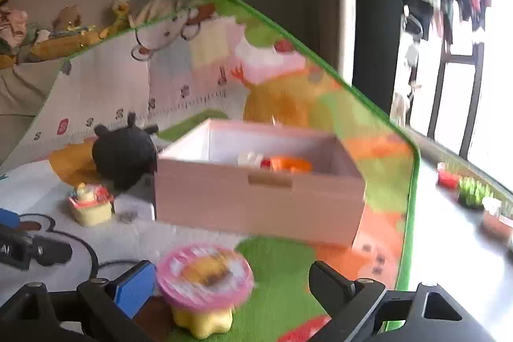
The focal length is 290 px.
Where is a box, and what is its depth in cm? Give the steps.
Location: (201, 186)
Edge pixels: (157, 167), (364, 191)
Apparent size = √((364 − 157)² + (191 − 167)²) = 208 px
Real size ≈ 18.9 cm
Distance from the camera = focal length × real size ÷ apparent size = 290 × 18.9 ÷ 208 = 26.4 cm
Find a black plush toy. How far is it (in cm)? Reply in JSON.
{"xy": [125, 152], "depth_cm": 34.4}
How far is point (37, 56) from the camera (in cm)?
118.8
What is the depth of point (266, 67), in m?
0.57
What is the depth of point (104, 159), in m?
0.35
